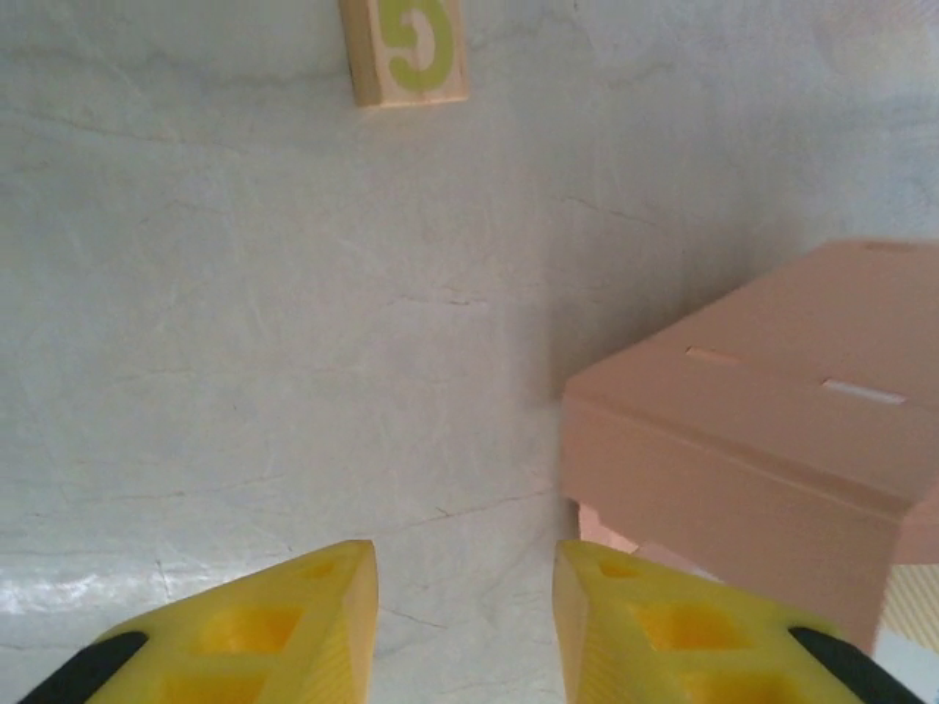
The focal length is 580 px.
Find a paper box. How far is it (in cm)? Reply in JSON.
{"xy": [757, 440], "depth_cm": 16.3}
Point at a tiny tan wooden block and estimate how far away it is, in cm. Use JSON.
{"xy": [405, 44], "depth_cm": 14.9}
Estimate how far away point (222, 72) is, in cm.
13.8
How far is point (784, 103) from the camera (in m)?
0.291
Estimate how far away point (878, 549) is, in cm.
13.7
